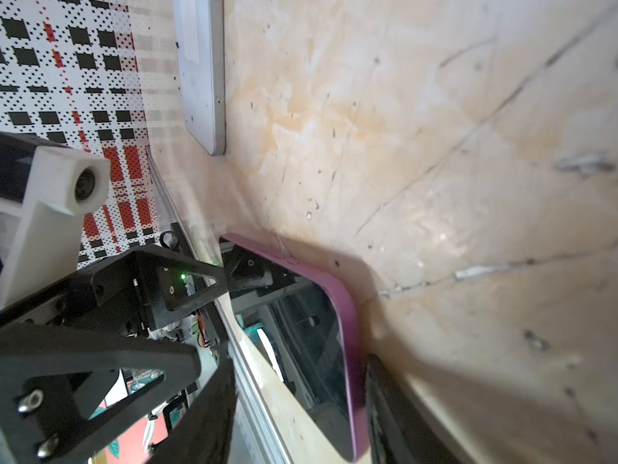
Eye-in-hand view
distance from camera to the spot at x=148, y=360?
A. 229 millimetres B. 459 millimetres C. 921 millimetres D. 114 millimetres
D
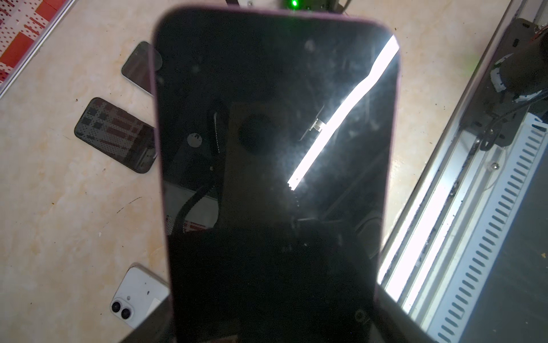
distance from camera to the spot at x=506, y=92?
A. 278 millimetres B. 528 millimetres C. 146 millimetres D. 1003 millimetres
A
